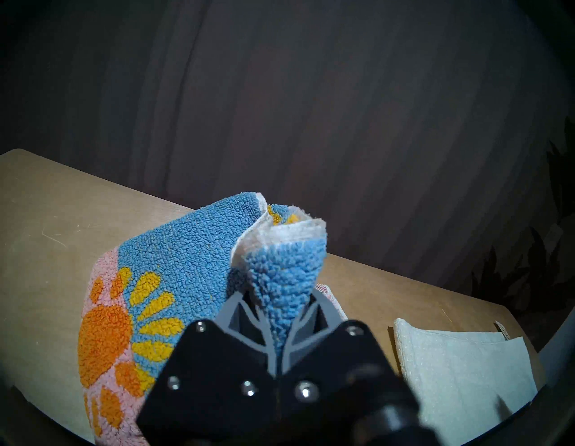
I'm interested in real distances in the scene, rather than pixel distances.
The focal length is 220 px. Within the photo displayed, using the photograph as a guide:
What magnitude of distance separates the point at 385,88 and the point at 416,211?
0.503 meters

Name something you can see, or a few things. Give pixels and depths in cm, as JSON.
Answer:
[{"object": "patterned towel", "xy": [130, 311], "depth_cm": 12.1}]

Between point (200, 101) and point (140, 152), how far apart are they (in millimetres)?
316

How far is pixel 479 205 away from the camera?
0.866 metres

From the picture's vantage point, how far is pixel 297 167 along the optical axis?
83.7cm

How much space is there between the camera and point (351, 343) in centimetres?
6.5

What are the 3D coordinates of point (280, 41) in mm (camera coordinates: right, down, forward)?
(-11, -590, 644)

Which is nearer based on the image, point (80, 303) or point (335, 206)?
point (80, 303)

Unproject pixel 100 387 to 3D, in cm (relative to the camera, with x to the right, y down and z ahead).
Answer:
(-9.7, 8.7, 8.6)

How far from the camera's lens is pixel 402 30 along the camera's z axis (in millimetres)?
602

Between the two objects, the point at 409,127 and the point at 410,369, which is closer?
the point at 410,369

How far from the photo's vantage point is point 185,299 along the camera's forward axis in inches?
4.81

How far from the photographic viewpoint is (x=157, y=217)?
0.956ft

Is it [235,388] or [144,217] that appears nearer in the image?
[235,388]

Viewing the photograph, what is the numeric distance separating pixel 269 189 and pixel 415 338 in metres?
0.725

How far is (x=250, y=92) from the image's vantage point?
721mm

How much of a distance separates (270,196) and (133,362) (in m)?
0.817

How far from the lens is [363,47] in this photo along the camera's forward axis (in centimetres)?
63.9
